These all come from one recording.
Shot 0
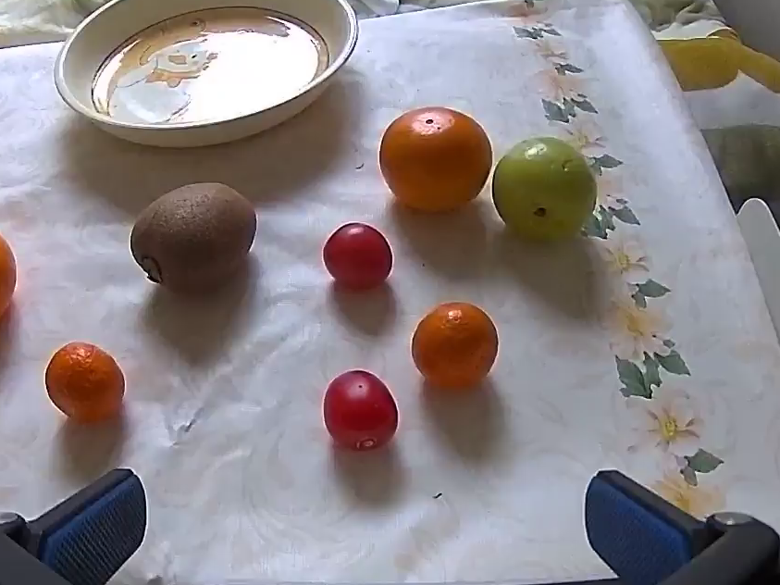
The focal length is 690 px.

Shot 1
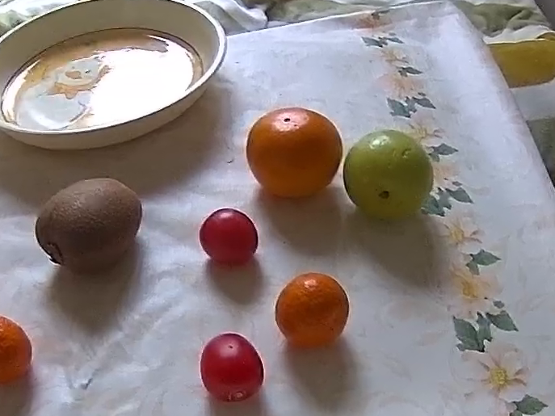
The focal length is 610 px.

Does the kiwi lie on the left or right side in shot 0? Left
